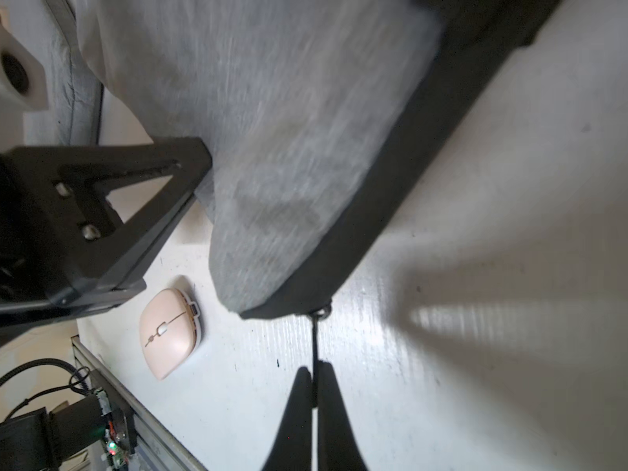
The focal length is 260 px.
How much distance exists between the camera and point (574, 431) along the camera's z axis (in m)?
0.085

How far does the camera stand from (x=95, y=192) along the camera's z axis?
4.42 inches

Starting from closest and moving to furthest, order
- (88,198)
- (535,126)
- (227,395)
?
(535,126) < (88,198) < (227,395)

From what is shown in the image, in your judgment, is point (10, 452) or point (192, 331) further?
point (10, 452)

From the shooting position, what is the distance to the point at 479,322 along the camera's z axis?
9.6 centimetres

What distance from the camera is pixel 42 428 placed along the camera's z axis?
343 mm

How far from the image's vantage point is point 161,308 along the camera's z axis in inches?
8.68

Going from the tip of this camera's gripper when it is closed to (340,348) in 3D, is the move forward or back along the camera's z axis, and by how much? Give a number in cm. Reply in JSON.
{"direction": "forward", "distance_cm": 3.6}

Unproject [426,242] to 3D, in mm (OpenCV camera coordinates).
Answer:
(42, 2, 102)

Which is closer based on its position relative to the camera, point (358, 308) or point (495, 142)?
point (495, 142)

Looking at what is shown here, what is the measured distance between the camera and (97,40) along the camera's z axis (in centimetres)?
16.2

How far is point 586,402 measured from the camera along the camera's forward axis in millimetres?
83

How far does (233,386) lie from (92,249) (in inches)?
5.38

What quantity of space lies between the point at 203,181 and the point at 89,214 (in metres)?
0.050

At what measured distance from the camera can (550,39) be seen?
74 millimetres

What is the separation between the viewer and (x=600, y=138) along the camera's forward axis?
0.237 feet

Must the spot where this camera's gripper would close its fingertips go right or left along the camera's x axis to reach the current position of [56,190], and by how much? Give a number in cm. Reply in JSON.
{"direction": "left", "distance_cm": 9.9}

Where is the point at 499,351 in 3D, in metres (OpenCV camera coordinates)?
(0.064, 0.037, 0.094)

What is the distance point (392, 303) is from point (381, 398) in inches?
1.71

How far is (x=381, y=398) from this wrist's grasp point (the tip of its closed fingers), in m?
0.047

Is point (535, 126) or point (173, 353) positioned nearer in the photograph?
point (535, 126)

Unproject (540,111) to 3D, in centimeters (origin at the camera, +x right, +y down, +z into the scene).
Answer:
(6.5, -3.3, 7.8)

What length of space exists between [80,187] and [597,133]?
17.8 centimetres

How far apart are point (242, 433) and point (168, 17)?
245 millimetres

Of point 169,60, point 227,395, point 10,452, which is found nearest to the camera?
point 169,60

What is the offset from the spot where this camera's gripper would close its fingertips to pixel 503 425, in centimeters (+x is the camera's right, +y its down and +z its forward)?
(7.0, 1.2, 0.0)

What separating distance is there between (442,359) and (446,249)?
0.041m
